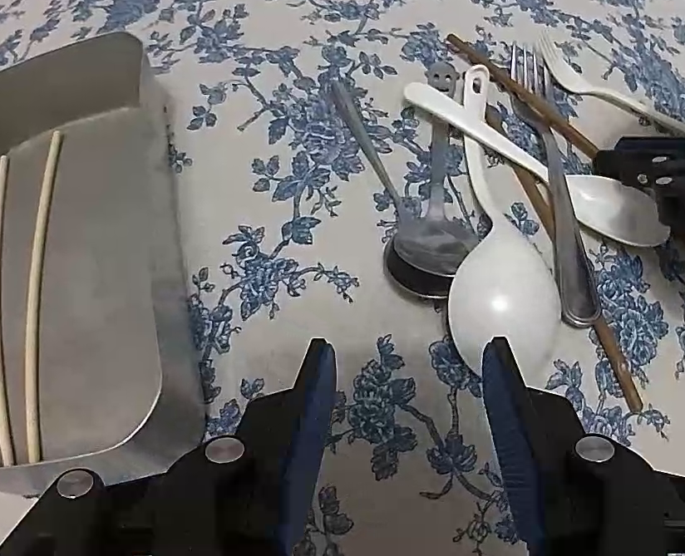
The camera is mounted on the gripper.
Which object lies further away from the lens, point (583, 379) or point (7, 46)?
Answer: point (7, 46)
the camera and point (613, 372) more than 10 centimetres apart?
Answer: yes
I need to know: is point (531, 65) over 59 centimetres from the camera?
Answer: no
